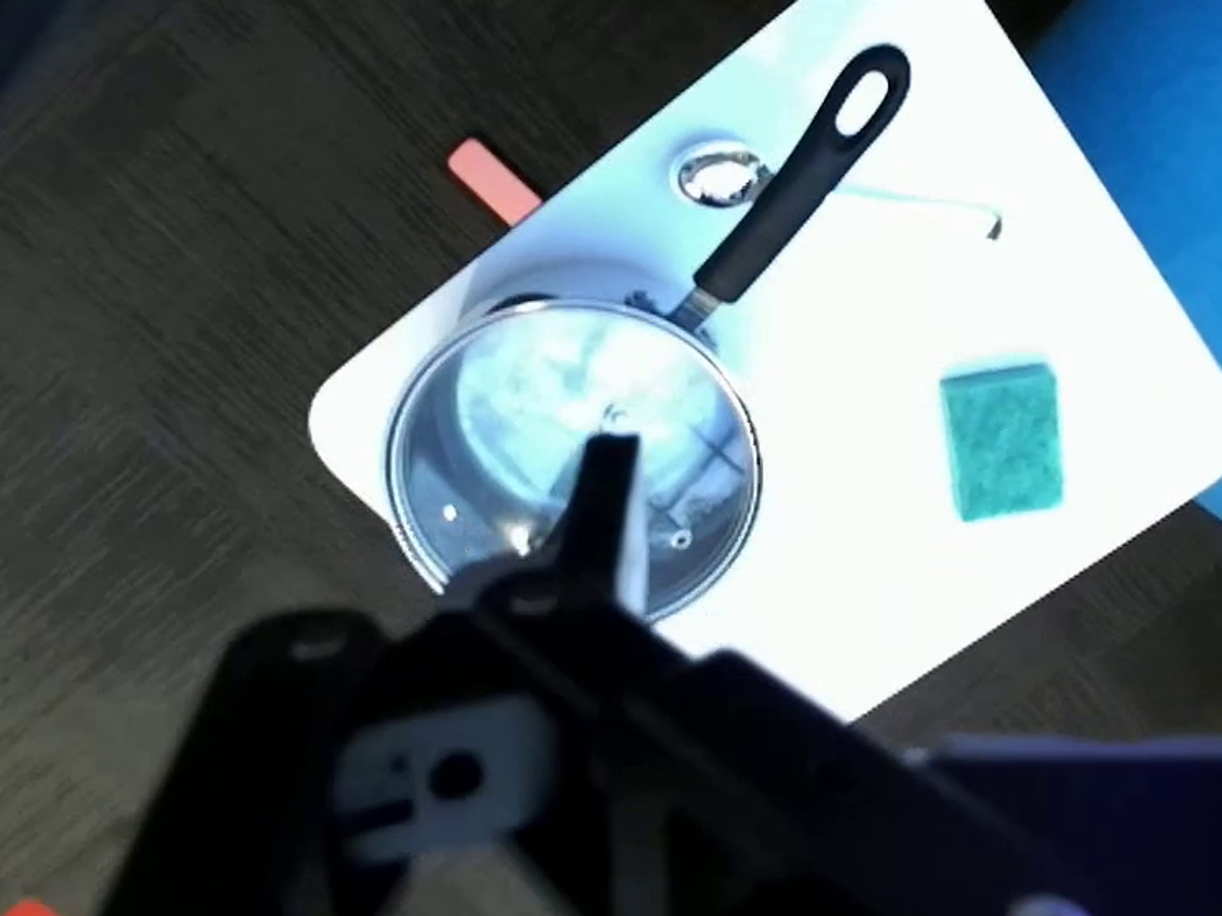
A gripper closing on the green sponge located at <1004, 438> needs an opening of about 6.0cm.
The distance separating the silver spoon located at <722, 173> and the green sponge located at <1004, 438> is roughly 21.6cm.
